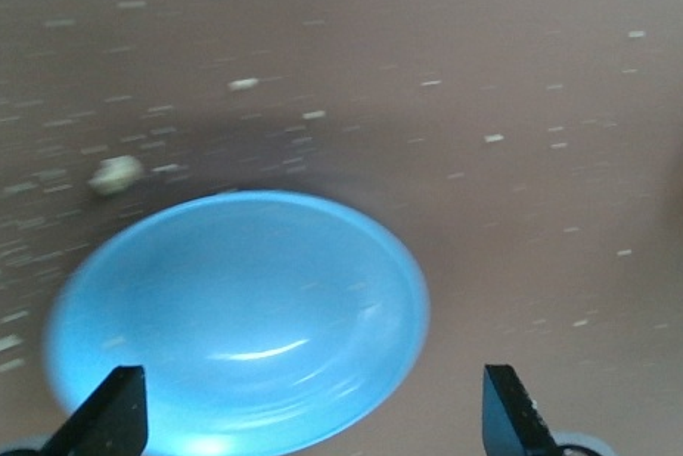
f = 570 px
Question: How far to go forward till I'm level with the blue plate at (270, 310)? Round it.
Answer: 0.17 m

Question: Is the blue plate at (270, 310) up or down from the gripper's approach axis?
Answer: Down

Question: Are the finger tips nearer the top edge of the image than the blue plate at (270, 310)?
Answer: Nope

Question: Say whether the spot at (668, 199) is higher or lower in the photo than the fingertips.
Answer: Higher

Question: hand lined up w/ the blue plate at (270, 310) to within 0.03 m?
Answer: Nope

